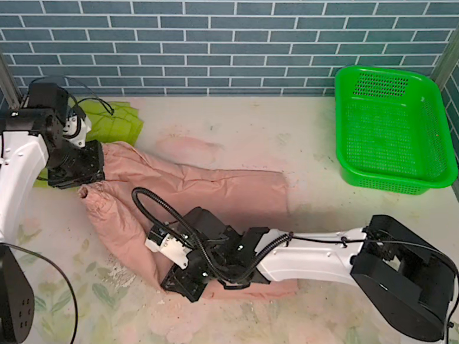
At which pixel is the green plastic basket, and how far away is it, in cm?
(393, 127), 118.2 cm
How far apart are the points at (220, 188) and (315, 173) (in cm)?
24.8
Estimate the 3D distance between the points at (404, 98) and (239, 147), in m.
0.487
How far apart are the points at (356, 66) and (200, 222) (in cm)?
71.9
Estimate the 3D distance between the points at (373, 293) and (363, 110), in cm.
80.6
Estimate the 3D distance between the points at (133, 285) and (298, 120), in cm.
62.3
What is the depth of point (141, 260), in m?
0.840
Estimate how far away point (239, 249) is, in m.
0.679
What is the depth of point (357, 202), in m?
1.030
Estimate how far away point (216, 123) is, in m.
1.188
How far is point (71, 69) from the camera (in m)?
1.220
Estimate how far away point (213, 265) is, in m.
0.696
